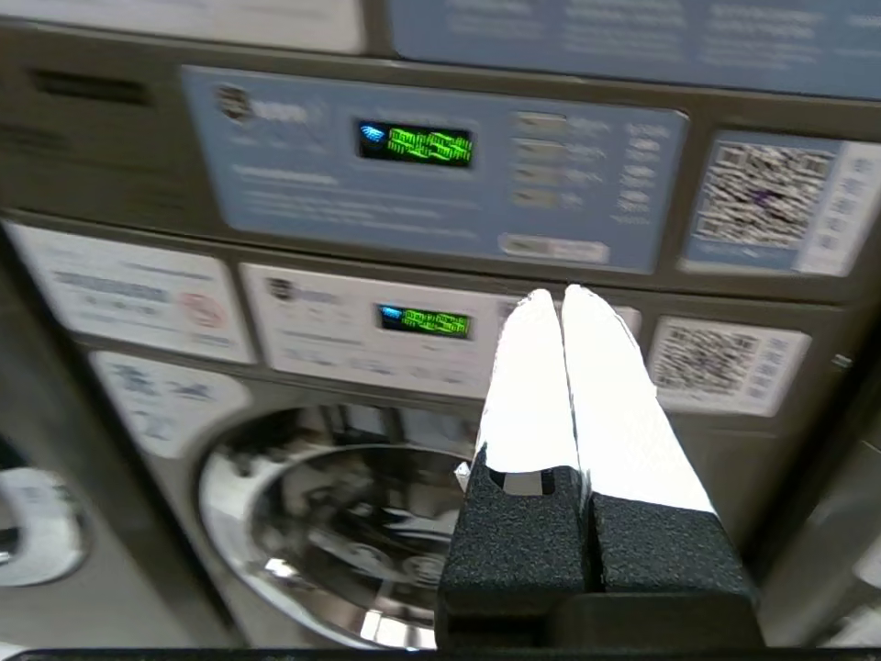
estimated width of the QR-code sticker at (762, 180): 6.7 cm
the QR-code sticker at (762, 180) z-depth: 34.2 cm
